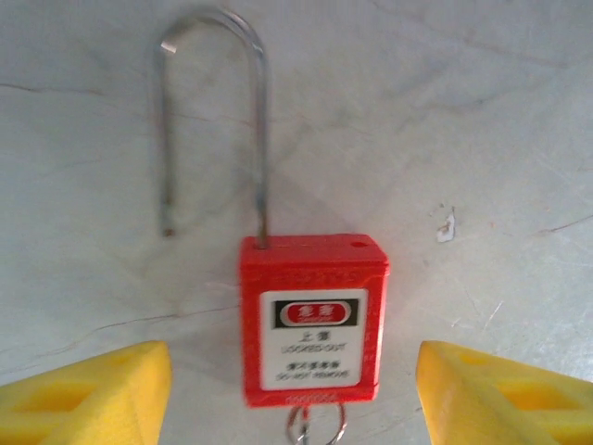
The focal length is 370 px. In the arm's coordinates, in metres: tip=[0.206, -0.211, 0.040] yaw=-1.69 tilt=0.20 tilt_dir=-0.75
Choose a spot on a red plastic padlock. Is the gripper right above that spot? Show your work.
Red plastic padlock: pixel (313, 320)
Spot straight below the gripper: (292, 351)
Error right in the picture ≈ 0.006 m
Error up in the picture ≈ 0.010 m
Picture right, in the arm's axes = (cos(yaw), sin(yaw)) = (cos(-1.69), sin(-1.69)) = (-0.119, -0.993)
Picture up, in the arm's axes = (-sin(yaw), cos(yaw)) = (0.993, -0.119)
Move = error right · picture right + error up · picture up = 0.006 · (-0.119, -0.993) + 0.010 · (0.993, -0.119) = (0.009, -0.007) m
Target = tip + move = (0.206, -0.211) + (0.009, -0.007) = (0.215, -0.218) m
Distance to move = √(0.009² + (-0.007)²) = 0.011 m
Lined up (within 0.02 m)? 0.011 < 0.02, so yes
